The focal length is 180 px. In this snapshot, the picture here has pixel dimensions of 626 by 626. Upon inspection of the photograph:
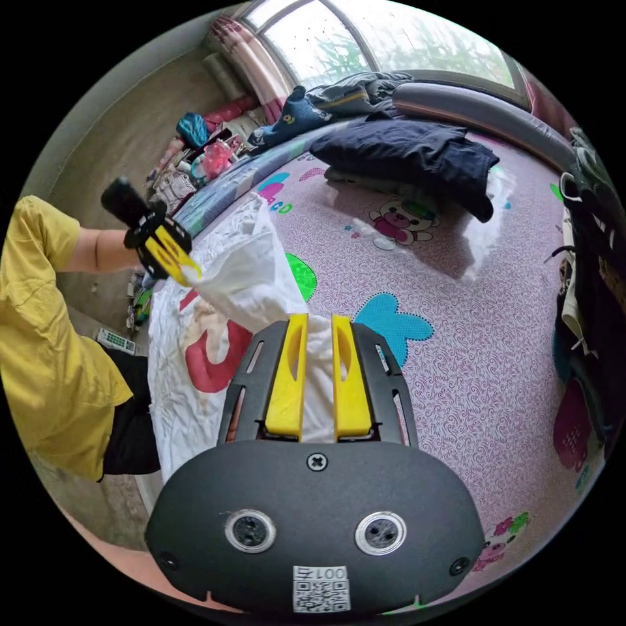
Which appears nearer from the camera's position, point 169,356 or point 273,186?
point 169,356

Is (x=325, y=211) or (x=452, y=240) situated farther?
(x=325, y=211)

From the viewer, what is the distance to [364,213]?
0.342m

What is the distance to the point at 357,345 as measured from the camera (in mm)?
92

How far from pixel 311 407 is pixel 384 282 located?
20.9 centimetres

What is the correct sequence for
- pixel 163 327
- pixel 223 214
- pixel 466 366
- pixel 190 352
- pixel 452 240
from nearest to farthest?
pixel 466 366 < pixel 452 240 < pixel 190 352 < pixel 163 327 < pixel 223 214

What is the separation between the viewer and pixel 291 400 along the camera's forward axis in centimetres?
6.8

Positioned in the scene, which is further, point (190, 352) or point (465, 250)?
point (190, 352)

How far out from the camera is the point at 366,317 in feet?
0.841

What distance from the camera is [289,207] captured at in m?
0.470

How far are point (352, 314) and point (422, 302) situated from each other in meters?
0.104

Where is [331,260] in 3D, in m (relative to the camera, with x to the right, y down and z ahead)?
(0.030, -0.108, 0.324)

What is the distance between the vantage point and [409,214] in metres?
0.298

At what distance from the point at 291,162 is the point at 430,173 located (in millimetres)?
796

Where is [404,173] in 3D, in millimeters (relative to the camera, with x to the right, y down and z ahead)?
(149, -243, 226)

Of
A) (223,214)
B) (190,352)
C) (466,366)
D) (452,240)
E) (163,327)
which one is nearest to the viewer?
(466,366)

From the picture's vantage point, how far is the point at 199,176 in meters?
1.315

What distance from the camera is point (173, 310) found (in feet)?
1.611

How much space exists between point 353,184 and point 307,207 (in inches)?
5.53

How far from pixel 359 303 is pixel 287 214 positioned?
356 mm

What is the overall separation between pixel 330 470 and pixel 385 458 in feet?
0.056

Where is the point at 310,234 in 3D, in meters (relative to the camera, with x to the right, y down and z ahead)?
(-0.011, -0.188, 0.379)

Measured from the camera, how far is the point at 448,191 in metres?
0.182
